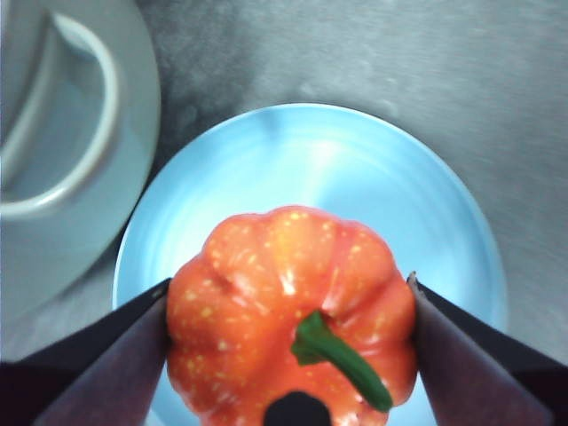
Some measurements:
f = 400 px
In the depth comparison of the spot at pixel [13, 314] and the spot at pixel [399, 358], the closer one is the spot at pixel [399, 358].
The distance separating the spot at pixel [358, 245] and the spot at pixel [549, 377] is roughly 5.2 cm.
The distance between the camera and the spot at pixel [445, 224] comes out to 22.3 cm.
